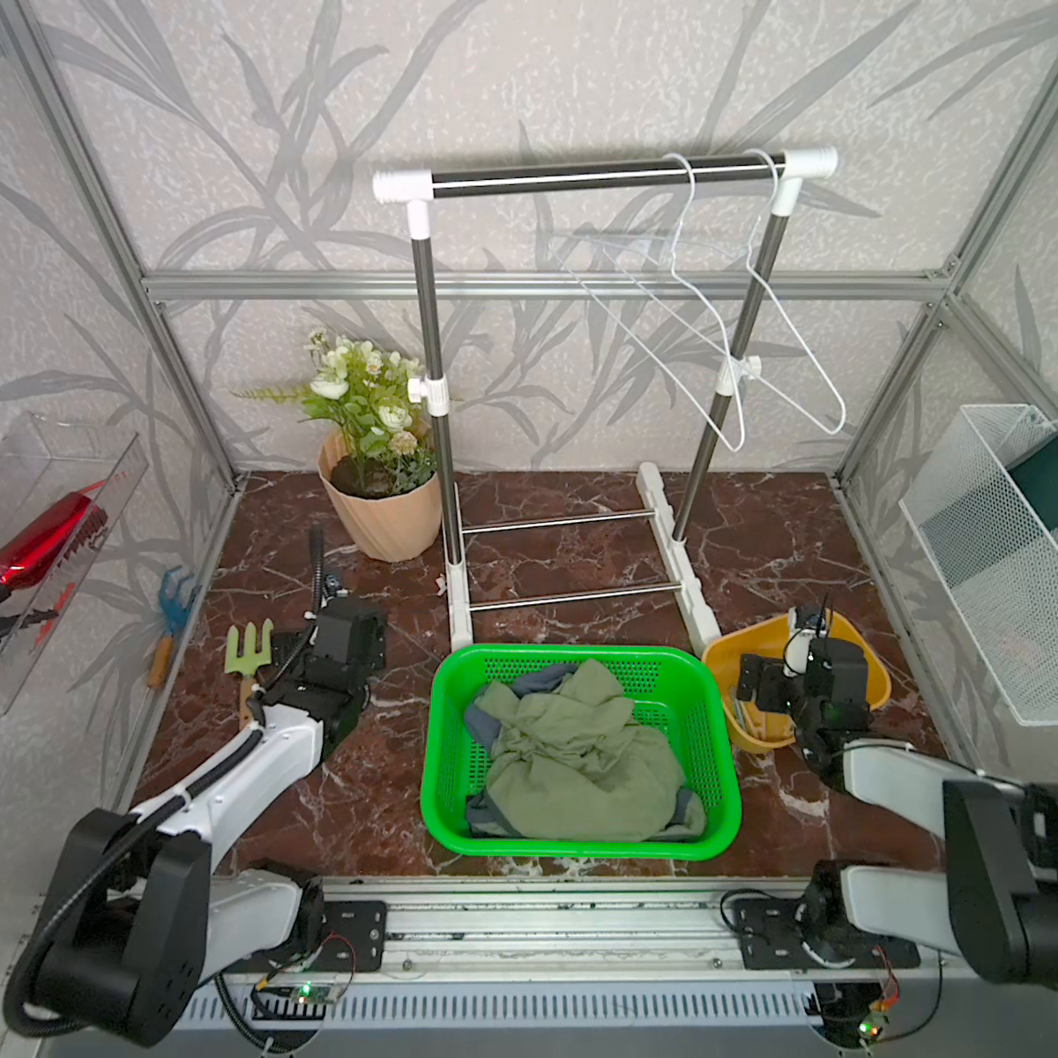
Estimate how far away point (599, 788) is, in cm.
74.1
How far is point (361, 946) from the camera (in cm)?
73.8
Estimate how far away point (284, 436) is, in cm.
120.4
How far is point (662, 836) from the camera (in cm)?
75.3
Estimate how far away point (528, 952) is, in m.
0.743
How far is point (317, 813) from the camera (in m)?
0.842
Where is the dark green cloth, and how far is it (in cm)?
(1052, 478), 74.8 cm
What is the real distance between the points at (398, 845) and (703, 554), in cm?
66.0
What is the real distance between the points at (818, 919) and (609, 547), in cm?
60.6
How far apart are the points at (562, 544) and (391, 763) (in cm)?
45.6
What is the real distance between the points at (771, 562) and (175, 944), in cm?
98.0
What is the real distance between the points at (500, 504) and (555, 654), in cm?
37.9
